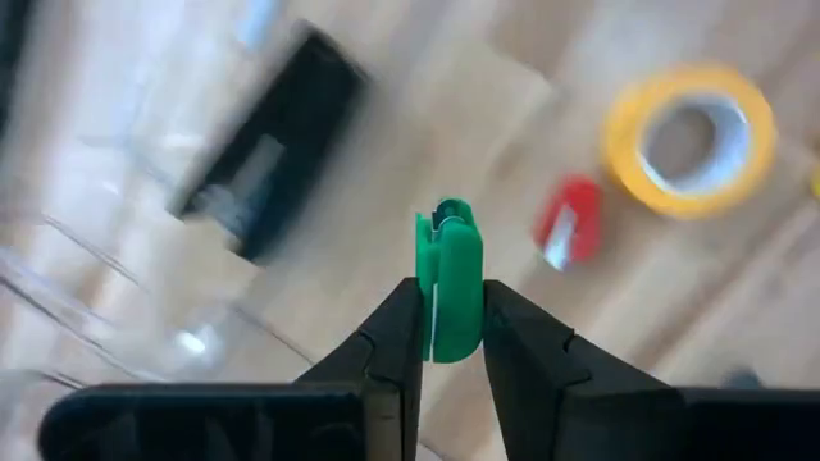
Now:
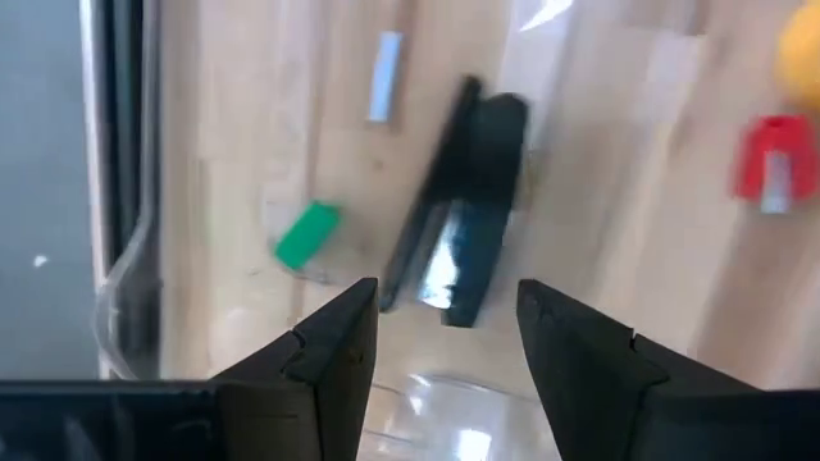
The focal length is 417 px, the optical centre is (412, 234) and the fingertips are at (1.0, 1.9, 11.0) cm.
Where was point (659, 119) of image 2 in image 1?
[493, 136]
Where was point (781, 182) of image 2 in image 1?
[566, 238]
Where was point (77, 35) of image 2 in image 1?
out of view
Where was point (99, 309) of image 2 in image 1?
out of view
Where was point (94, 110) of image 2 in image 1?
out of view
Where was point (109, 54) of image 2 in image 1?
out of view
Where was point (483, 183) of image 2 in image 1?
[302, 130]
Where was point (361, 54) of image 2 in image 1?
out of view
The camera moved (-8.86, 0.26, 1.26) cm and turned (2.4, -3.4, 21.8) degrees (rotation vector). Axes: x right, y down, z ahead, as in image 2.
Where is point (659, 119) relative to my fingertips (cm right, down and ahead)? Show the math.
In image 1: (493, 136)
Lens distortion: small
Corrected for the turn = (493, 136) rotated by (-2.4, 3.4, -21.8) degrees = (478, 125)
Disparity in x = 478 − 659 = -181 px
Pixels from centre = 478 − 412 = 66 px
Depth = (focal length × move right − pixels from centre × move ahead) ÷ disparity = (417 × (-8.86) − 66 × 1.26) ÷ (-181) = (-3694.62 − 83.16) ÷ (-181) = -3777.78 ÷ (-181) = 20.9 cm
Right of the camera ≈ 12.6 cm
Down from the camera ≈ -5.8 cm
Offset = (right, down, depth) − fingertips = (12.6, -5.8, 20.9) − (1.0, 1.9, 11.0) = (11.6, -7.7, 9.9) cm
Would the fingertips close on that exact spot? no
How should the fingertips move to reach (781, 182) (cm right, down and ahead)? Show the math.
In image 1: (566, 238)
Lens distortion: small
Corrected for the turn = (566, 238) rotated by (-2.4, 3.4, -21.8) degrees = (587, 192)
Disparity in x = 587 − 781 = -194 px
Pixels from centre = 587 − 412 = 175 px
Depth = (focal length × move right − pixels from centre × move ahead) ÷ disparity = (417 × (-8.86) − 175 × 1.26) ÷ (-194) = (-3694.62 − 220.5) ÷ (-194) = -3915.12 ÷ (-194) = 20.2 cm
Right of the camera ≈ 18.1 cm
Down from the camera ≈ -2.6 cm
Offset = (right, down, depth) − fingertips = (18.1, -2.6, 20.2) − (1.0, 1.9, 11.0) = (17.1, -4.5, 9.2) cm
Would the fingertips close on that exact spot? no
